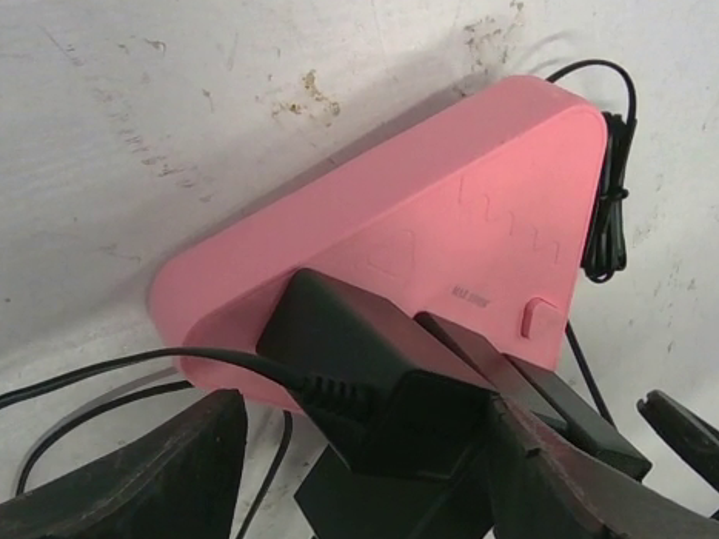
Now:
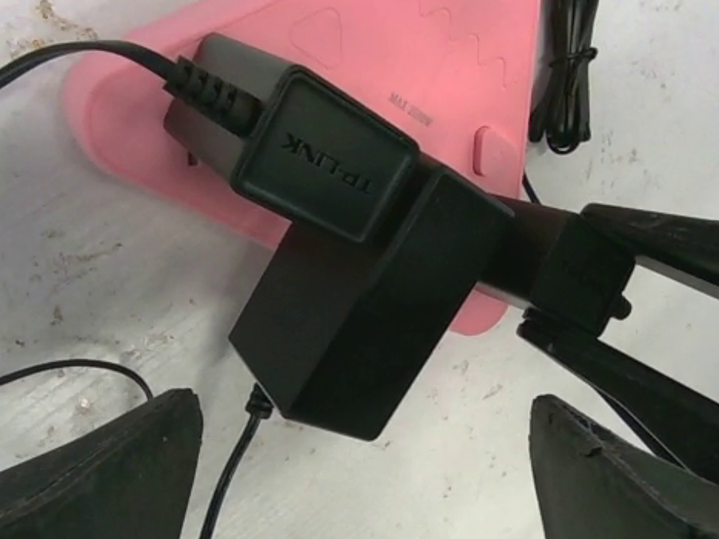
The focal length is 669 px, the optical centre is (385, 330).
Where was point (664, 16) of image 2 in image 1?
out of view
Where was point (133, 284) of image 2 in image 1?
hidden
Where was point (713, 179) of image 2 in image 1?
out of view
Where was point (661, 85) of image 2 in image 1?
out of view
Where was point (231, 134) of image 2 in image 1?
moved
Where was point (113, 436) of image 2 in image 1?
on the gripper
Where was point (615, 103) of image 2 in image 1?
[690, 238]
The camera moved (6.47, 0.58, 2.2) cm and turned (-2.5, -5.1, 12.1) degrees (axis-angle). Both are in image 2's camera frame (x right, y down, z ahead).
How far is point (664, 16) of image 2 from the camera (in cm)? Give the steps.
Match in image 1: out of view, so can't triangulate
Depth ≈ 29.0 cm
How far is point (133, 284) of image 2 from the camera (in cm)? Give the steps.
Match in image 1: hidden, so can't triangulate
Depth ≈ 19.4 cm
